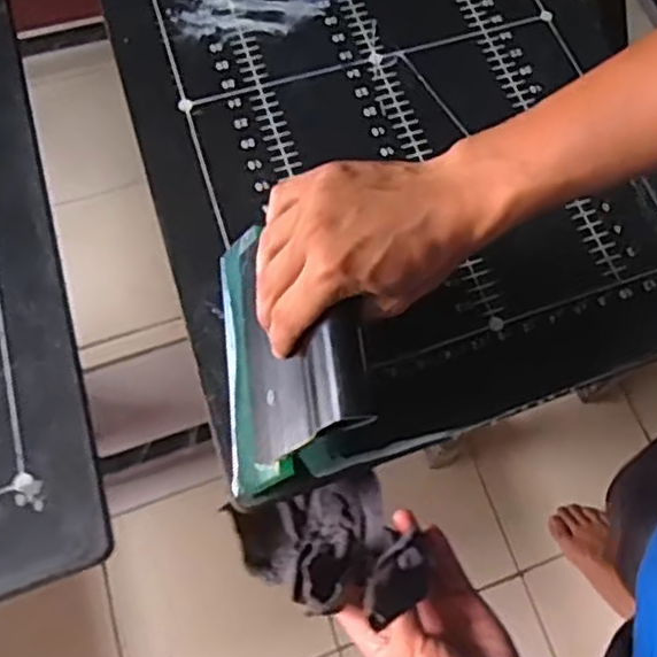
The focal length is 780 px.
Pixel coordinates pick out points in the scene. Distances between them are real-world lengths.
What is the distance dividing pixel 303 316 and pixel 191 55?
320 mm

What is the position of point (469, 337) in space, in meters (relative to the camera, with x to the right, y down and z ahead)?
(0.098, 0.005, 0.538)

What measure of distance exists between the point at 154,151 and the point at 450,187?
0.29m

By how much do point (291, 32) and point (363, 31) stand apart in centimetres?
6.2

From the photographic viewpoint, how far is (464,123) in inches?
23.82

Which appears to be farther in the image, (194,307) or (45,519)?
(194,307)

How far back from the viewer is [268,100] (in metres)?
0.62

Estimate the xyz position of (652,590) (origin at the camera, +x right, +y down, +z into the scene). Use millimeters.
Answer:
(197, 157, 480)

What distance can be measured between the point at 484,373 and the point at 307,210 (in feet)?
0.63

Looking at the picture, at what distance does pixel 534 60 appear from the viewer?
627mm

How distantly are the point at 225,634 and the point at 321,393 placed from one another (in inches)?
39.74

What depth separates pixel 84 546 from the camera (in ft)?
1.62

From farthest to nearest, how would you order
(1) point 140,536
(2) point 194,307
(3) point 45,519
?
(1) point 140,536 > (2) point 194,307 > (3) point 45,519

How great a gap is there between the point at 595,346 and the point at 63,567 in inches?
14.35

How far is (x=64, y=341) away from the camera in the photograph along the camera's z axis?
1.775 ft

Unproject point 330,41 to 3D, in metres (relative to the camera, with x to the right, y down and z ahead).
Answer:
(0.002, -0.243, 0.636)

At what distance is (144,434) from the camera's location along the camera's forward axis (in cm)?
135.1

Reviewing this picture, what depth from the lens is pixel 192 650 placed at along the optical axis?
4.290 feet

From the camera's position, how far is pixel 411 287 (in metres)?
0.42

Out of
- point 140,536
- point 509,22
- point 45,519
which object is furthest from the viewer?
point 140,536

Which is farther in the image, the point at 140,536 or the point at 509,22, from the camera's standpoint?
the point at 140,536

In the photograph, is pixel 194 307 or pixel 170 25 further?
pixel 170 25

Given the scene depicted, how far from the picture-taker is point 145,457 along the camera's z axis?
1310mm
